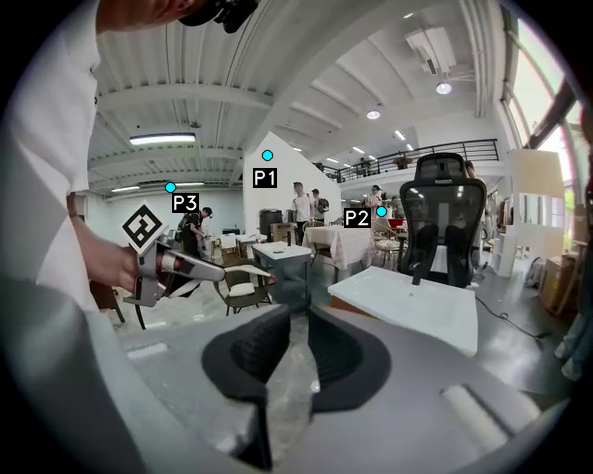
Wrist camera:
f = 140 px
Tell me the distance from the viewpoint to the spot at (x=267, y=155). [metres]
3.36

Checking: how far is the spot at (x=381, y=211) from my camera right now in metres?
3.28

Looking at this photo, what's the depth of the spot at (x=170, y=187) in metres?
4.03

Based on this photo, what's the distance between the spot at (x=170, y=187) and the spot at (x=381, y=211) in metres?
7.04

